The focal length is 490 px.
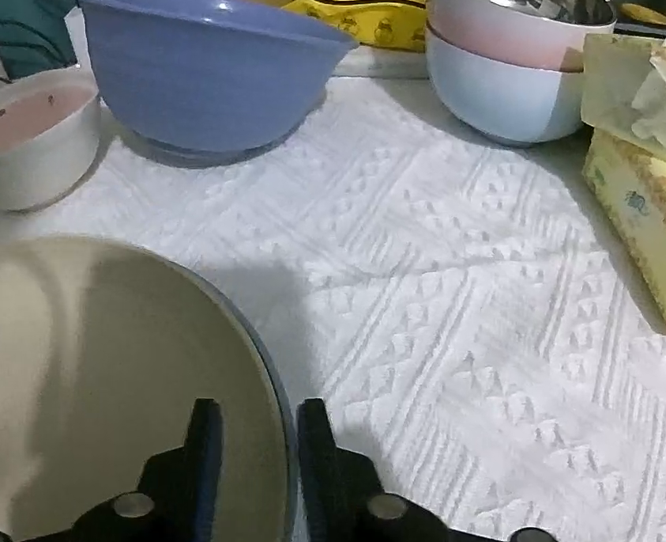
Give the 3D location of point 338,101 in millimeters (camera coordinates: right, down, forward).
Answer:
(6, -120, 334)

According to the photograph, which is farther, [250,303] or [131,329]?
[250,303]

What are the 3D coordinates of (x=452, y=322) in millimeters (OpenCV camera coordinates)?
(51, 21, 200)

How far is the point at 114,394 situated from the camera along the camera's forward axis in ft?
0.527

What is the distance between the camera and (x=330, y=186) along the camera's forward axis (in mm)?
265

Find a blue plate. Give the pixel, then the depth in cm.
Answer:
[274, 393], 13.2 cm

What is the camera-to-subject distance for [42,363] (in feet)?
0.548

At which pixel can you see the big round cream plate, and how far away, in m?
(43,401), 0.159 m

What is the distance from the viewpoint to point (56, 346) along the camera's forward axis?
0.171 m

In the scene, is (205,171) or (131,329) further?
(205,171)

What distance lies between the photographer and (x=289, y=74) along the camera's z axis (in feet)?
0.723

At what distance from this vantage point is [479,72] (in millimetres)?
242

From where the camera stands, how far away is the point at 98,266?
175 millimetres

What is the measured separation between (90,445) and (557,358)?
18.4 centimetres

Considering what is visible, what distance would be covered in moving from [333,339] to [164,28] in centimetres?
15.0

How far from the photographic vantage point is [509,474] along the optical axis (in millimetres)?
153

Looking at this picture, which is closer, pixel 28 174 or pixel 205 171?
pixel 28 174

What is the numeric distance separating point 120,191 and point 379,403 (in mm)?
198

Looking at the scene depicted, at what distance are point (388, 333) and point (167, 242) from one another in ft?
0.397
